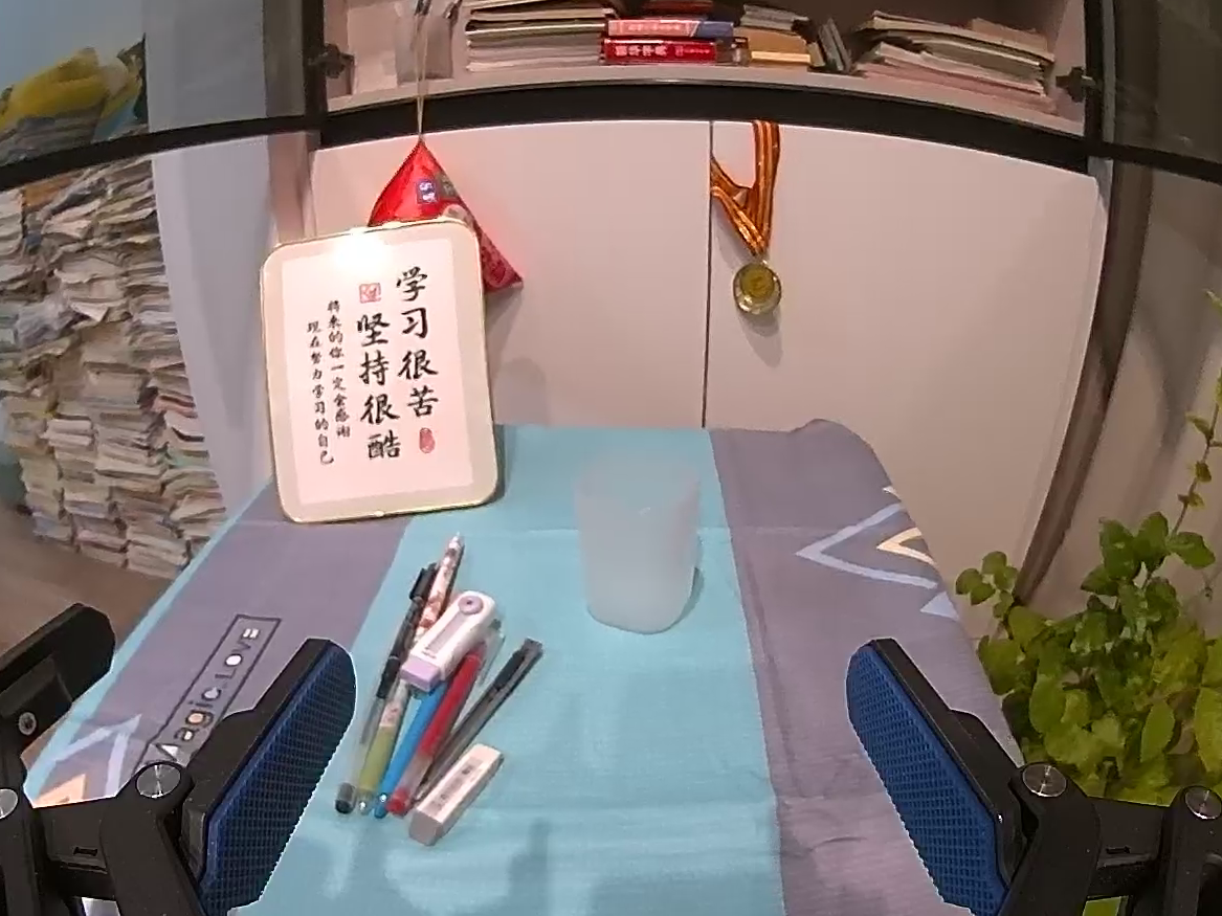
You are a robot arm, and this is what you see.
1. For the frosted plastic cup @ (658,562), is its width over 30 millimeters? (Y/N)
Y.
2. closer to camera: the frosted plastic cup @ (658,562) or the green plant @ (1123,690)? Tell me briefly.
The frosted plastic cup is closer to the camera.
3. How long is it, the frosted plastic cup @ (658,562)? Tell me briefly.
Probably 112 millimeters.
